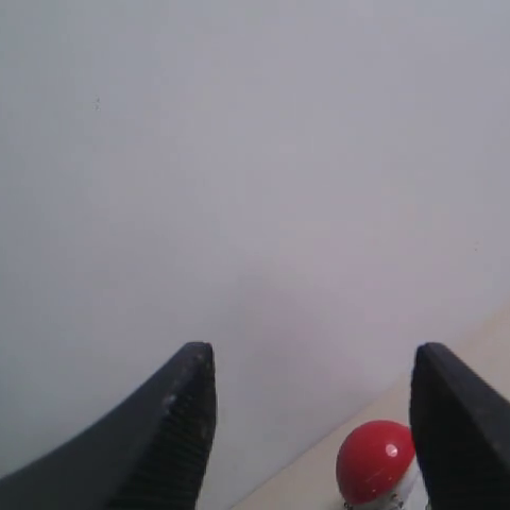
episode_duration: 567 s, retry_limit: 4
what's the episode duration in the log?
The episode duration is 567 s.
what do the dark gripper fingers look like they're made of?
Black plastic or rubber
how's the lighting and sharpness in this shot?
The lighting is dim and the image is somewhat soft, with the gripper fingers looking blurry.
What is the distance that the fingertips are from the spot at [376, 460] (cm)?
38.2 centimetres.
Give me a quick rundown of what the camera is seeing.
Two dark gripper fingers poke in from the bottom of the frame, with a rounded red object partly visible near the right one. Most of the view is a plain grey surface, with a beige area running diagonally along the lower right.
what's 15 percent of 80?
15 percent of 80 is 12.
